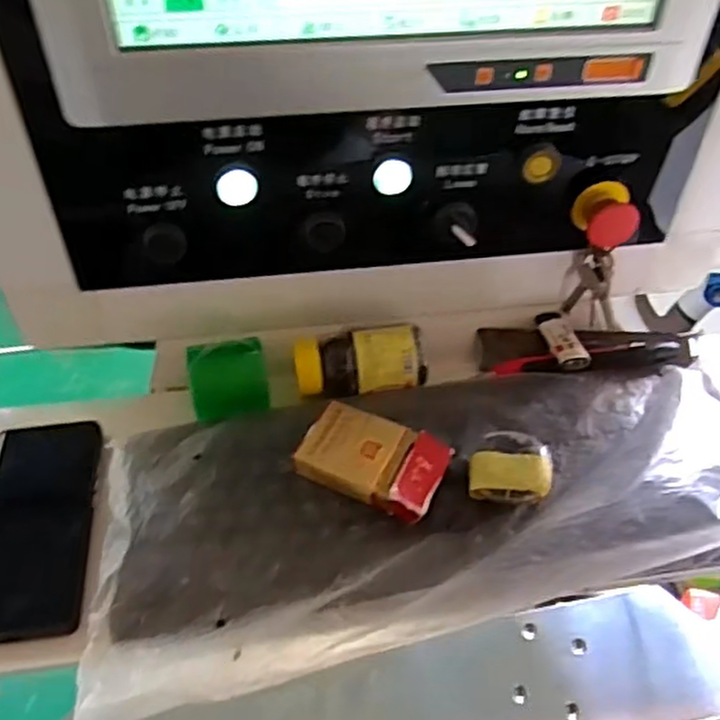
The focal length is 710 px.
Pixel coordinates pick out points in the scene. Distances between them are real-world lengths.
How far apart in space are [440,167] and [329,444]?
0.22 m

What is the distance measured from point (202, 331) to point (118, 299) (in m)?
0.07

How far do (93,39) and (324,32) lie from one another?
5.44 inches

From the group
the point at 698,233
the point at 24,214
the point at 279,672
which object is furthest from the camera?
the point at 698,233

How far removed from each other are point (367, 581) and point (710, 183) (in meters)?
1.52

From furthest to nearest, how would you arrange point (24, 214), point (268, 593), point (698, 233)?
point (698, 233), point (24, 214), point (268, 593)

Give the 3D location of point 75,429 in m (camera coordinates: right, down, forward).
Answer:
(-0.220, 0.053, 0.549)

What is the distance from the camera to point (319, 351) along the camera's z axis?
561mm

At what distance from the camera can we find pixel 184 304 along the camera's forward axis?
0.60 metres

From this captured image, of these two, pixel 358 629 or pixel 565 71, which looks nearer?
pixel 358 629

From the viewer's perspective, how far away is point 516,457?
48.3cm

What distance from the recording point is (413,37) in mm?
452

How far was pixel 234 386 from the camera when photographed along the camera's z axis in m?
0.55

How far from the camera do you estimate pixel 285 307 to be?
0.62 meters

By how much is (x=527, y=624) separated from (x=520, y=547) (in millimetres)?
202

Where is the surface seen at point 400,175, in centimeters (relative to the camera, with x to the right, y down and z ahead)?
(2.9, -13.2, 50.9)

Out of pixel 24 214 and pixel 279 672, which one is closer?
pixel 279 672

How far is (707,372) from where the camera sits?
1.950 ft

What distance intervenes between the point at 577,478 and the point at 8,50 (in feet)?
1.49

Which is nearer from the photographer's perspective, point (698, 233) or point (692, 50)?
point (692, 50)

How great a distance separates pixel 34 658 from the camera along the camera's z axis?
448 millimetres

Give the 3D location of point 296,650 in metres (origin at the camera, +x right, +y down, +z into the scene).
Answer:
(-0.037, 0.168, 0.410)

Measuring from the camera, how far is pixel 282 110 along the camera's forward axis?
467 millimetres
